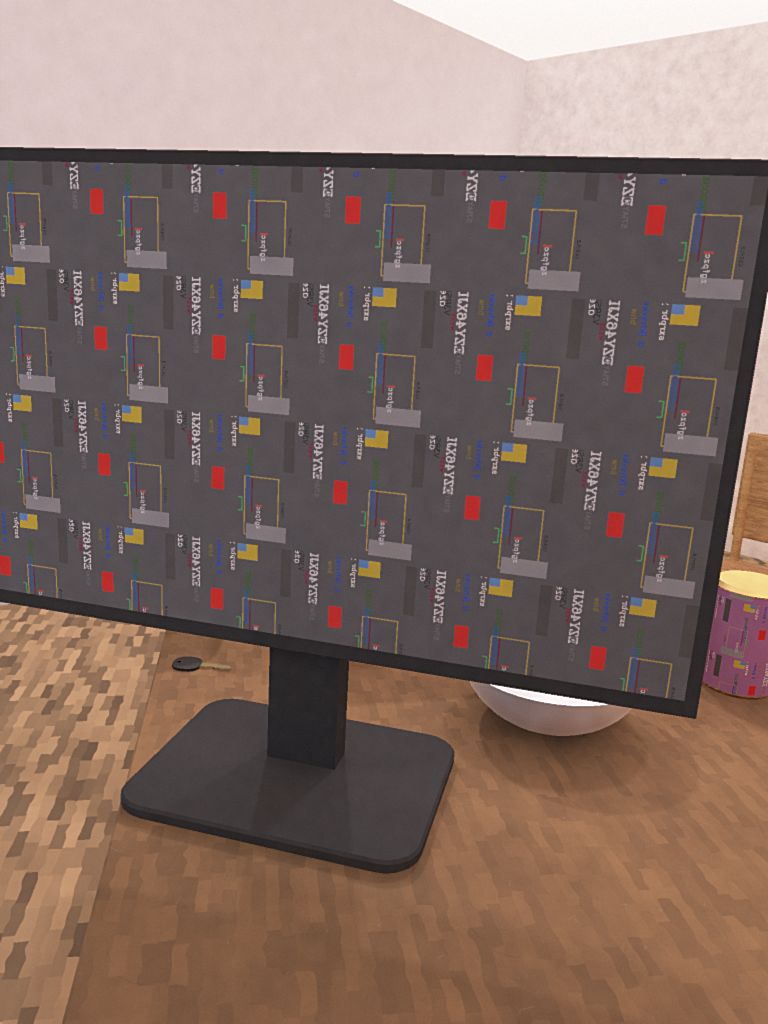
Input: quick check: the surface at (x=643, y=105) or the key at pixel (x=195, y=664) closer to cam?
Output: The key at pixel (x=195, y=664)
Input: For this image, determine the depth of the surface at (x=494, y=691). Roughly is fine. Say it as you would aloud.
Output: Twenty-seven inches
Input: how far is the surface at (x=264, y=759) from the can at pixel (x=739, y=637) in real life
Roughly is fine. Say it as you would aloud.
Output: Eighteen inches
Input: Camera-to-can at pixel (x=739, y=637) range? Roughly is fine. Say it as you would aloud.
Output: Thirty-one inches
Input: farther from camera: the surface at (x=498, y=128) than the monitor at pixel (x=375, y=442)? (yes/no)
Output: Yes
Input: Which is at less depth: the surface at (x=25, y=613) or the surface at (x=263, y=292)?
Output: The surface at (x=263, y=292)
